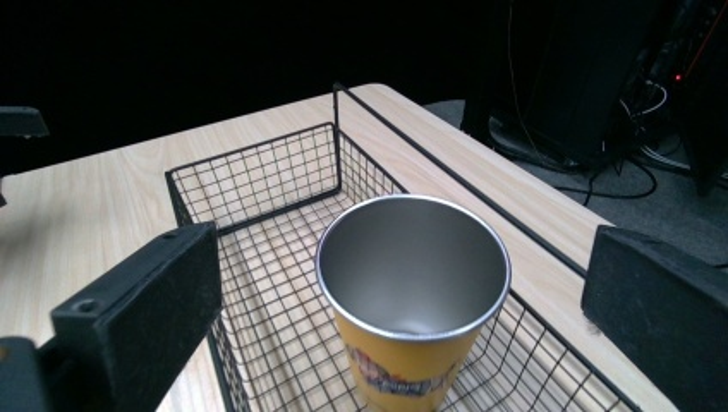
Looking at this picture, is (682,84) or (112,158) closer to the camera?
(112,158)

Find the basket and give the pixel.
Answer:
(258, 172)

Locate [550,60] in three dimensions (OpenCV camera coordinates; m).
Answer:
(0.709, -0.550, 1.407)

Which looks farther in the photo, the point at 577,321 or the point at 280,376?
the point at 577,321

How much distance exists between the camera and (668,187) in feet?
4.658

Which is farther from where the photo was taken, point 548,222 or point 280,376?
point 548,222

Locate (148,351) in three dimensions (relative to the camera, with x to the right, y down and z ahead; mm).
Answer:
(-36, 25, 63)

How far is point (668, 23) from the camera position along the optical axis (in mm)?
1241

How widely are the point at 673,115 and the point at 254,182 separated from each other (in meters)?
1.856

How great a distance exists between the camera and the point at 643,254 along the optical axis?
7.3cm

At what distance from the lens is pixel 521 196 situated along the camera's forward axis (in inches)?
14.80

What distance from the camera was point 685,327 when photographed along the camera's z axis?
6.4cm

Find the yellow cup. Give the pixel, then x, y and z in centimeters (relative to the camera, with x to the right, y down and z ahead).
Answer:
(412, 301), at (3.3, 6.4, 25.1)

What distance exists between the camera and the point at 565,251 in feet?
1.040

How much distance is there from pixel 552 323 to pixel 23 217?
48.9 cm

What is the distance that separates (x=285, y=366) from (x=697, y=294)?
0.760ft

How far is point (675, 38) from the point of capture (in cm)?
131.0

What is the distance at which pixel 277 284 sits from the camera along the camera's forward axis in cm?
29.6

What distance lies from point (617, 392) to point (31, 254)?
44.0 centimetres
